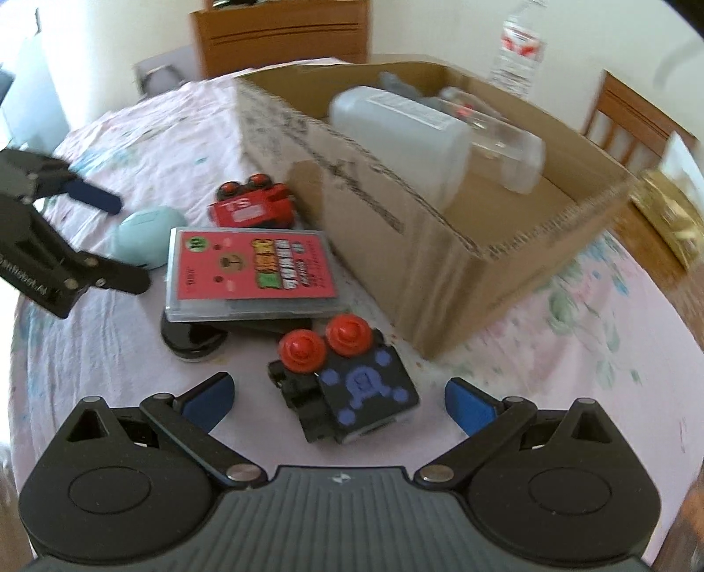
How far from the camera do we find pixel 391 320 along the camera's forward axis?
0.565ft

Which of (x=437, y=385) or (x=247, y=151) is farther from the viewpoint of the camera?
(x=247, y=151)

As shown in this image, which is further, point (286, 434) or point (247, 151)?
point (247, 151)

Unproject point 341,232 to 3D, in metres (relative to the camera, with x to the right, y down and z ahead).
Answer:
(0.000, -0.036, 0.169)

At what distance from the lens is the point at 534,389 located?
15.1cm

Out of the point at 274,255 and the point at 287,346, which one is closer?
the point at 287,346

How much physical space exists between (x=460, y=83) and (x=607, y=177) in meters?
0.189

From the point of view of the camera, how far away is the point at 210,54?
45.3cm

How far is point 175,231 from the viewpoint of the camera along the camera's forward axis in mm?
154

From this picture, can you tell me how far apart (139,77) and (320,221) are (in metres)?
1.745

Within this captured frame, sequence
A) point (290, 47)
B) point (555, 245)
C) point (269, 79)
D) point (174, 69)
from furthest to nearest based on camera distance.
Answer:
point (174, 69)
point (290, 47)
point (269, 79)
point (555, 245)

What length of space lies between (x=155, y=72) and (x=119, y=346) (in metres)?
1.738

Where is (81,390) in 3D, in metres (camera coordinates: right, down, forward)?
(-0.147, 0.050, 0.136)

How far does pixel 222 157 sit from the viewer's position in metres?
0.266

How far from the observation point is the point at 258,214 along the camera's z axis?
18.1cm

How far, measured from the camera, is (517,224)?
0.212 m

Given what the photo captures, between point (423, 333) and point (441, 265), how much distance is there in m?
0.040

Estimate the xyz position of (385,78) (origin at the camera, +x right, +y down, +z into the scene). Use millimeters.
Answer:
(40, -209, 252)

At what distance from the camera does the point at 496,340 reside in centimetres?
16.8

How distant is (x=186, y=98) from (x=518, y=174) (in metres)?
0.433

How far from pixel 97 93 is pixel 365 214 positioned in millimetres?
1868

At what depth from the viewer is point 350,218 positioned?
0.153m

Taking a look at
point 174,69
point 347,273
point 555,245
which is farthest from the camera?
point 174,69
